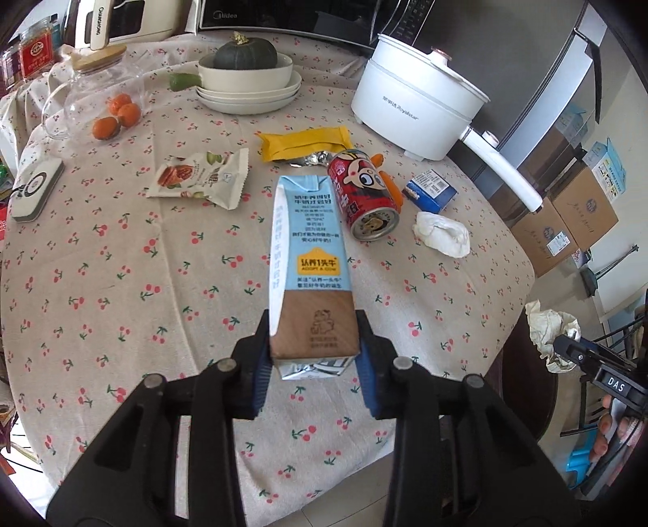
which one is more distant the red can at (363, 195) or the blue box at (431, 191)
the blue box

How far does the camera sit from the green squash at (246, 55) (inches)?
around 10.4 inches

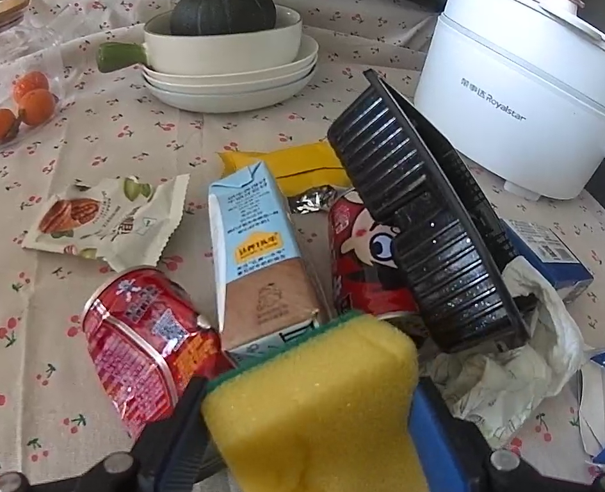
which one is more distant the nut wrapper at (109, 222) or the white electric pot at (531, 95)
the white electric pot

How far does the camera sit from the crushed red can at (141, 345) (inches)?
around 5.4 inches

